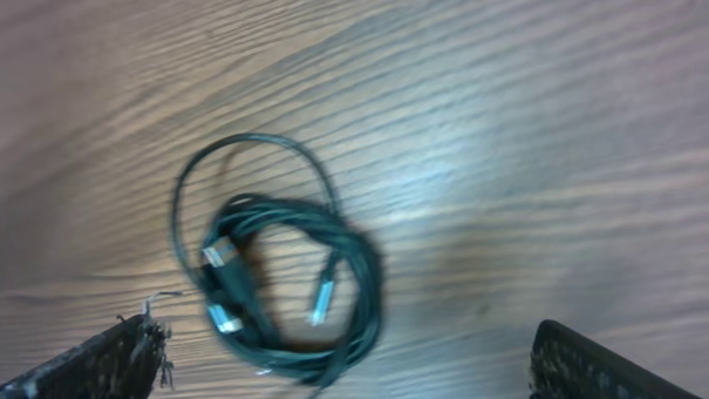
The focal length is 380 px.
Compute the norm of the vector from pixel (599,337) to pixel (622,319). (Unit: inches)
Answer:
approx. 0.6 in
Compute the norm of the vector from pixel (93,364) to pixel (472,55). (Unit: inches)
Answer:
approx. 8.5 in
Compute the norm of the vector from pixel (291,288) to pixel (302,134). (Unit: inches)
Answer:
approx. 3.8 in
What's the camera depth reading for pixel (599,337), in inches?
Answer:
approx. 7.8 in
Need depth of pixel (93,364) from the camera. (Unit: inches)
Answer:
approx. 2.7 in
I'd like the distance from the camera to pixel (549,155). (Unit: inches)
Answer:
approx. 8.1 in
